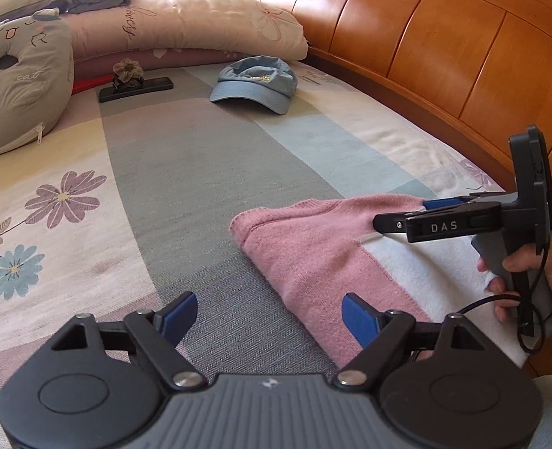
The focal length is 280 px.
[request] Looking at this photo, what's the depth of the surface at (498, 338)? (in centimetres) Reply in plain English.
[reply] The surface at (498, 338) has a depth from the camera of 21.3 centimetres.
[request] What distance is the surface at (304, 85) from the camera at? (in centimetres) Reply in plain English.
[reply] The photo places the surface at (304, 85) at a depth of 67.1 centimetres.
[request] Now find how far the surface at (356, 125) is from the surface at (304, 85). (in centimetres) Reply in plain English.
[reply] The direct distance between the surface at (304, 85) and the surface at (356, 125) works out to 22.5 centimetres.
[request] Tell me the distance between the camera and the surface at (455, 156). (in centimetres) Reply in plain English.
[reply] The surface at (455, 156) lies at roughly 56.3 centimetres from the camera.
[request] Looking at this photo, would you say the surface at (423, 91) is nearer to the camera than the surface at (356, 125)?
[reply] no
